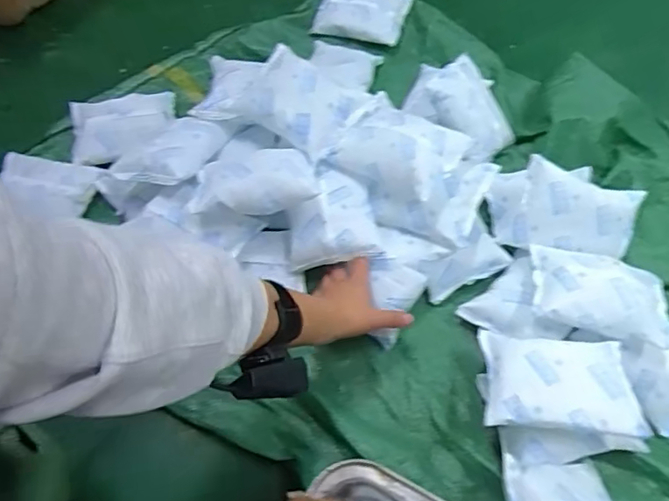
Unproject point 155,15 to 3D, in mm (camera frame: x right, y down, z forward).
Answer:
(-321, -421, 1000)

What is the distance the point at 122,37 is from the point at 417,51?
515 millimetres

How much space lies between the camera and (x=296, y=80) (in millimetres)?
700

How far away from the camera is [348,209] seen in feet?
2.201

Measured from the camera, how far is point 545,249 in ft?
2.269

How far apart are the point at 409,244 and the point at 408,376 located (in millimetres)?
159

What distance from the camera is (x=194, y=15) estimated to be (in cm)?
101.1

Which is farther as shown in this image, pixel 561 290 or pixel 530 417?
pixel 561 290

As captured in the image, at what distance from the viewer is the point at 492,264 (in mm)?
722

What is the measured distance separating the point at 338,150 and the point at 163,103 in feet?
1.114

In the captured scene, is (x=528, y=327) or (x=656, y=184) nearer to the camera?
(x=528, y=327)

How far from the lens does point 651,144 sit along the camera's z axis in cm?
82.4

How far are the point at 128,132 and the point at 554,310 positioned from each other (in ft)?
2.030

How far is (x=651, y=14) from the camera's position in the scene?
106.8 cm

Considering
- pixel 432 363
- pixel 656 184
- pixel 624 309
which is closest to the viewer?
pixel 624 309

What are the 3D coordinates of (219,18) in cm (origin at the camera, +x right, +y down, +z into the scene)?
(-21.2, -42.6, 102.8)

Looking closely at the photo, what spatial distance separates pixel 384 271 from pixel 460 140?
0.179 m

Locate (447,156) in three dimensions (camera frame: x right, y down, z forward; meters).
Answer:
(0.131, -0.109, 0.644)

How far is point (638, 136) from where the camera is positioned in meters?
0.823

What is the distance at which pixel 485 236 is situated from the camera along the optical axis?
0.723 meters

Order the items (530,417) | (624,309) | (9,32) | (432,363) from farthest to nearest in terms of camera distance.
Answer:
(9,32)
(432,363)
(624,309)
(530,417)

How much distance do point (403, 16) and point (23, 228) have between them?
0.863 m

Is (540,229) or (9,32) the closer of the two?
(540,229)
